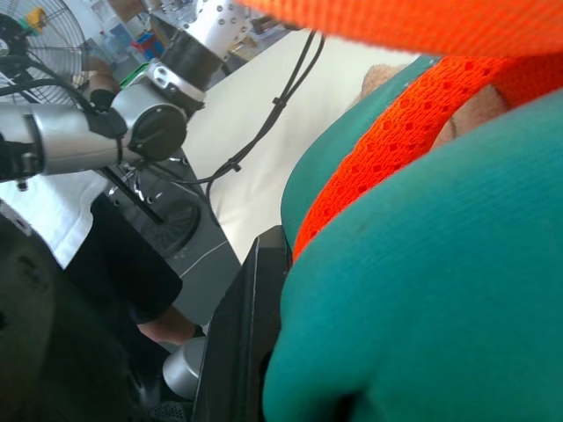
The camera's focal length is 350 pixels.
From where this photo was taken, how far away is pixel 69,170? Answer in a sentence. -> The depth at pixel 69,170 is 31.1 cm.
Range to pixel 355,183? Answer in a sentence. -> From the look of it, pixel 355,183 is 6.1 cm from the camera.
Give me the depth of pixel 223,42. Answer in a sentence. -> Looking through the camera, pixel 223,42 is about 32.2 cm away.
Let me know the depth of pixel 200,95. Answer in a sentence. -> From the look of it, pixel 200,95 is 33.6 cm from the camera.
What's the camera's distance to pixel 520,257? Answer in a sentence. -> Relative to the camera, pixel 520,257 sits at a depth of 4.5 cm.
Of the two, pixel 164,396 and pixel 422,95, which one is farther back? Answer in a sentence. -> Given pixel 164,396 and pixel 422,95, the farther one from the lens is pixel 164,396.
